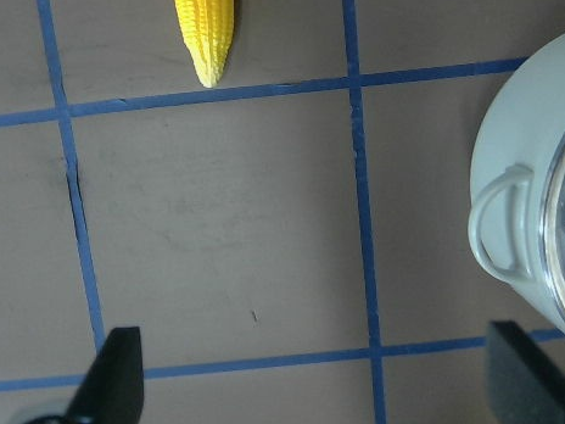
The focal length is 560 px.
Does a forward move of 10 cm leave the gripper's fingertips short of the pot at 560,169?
Yes
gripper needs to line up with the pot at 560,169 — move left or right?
Right
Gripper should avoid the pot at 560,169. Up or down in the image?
Down
